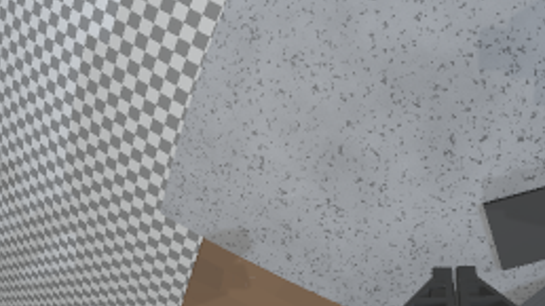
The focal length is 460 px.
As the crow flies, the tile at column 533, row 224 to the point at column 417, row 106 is 10.8 cm.
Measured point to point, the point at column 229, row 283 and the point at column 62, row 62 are 111.7 cm apart.
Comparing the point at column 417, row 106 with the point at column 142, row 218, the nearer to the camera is the point at column 417, row 106.
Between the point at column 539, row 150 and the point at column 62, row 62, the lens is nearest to the point at column 539, row 150.
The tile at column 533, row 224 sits 25.2 cm from the camera.
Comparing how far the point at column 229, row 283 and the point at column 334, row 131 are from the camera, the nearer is the point at column 334, row 131.
